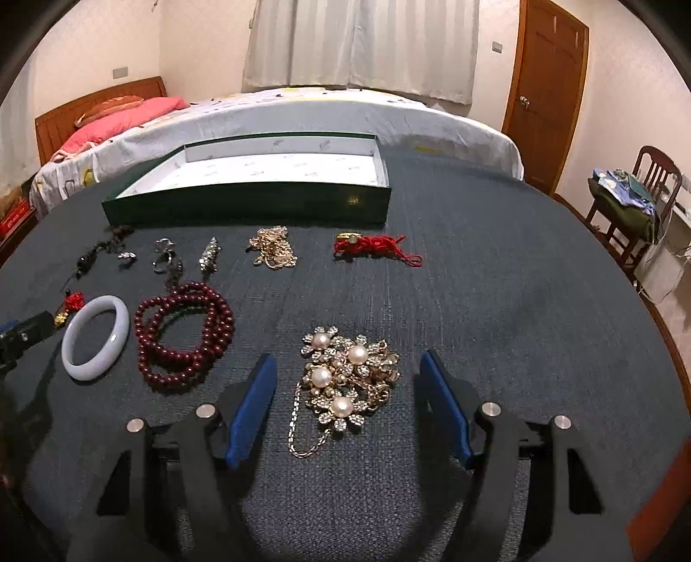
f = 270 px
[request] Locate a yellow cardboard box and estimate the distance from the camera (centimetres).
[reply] No yellow cardboard box visible.
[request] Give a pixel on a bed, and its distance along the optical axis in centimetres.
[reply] (302, 113), 50.3 cm
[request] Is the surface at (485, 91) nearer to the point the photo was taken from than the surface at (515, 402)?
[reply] No.
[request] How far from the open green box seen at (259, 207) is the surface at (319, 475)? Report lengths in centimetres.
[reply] 20.2 cm.
